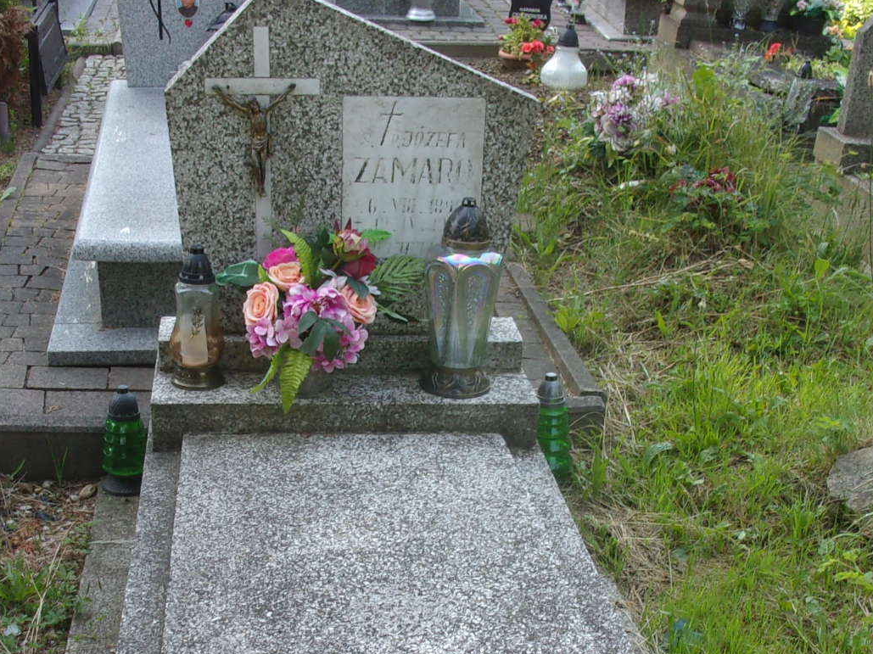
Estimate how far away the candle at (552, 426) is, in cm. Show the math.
Edges: (552, 371), (557, 480)
Actual size ≈ 24.6 cm
Apparent size = √((557 - 552)² + (480 - 371)²) = 109 px
Focal length ≈ 1410 px
Distance from the camera = focal length × actual size / apparent size = 1410 × 24.6 / 109 = 318.2 cm
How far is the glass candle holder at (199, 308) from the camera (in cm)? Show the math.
Edges: (196, 244), (196, 389)
Actual size ≈ 28.7 cm
Apparent size = 389 - 244 = 145 px
Distance from the camera = focal length × actual size / apparent size = 1410 × 28.7 / 145 = 279.1 cm
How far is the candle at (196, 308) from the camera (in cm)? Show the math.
Edges: (196, 244), (196, 389)
Actual size ≈ 28.6 cm
Apparent size = 389 - 244 = 145 px
Distance from the camera = focal length × actual size / apparent size = 1410 × 28.6 / 145 = 278.1 cm
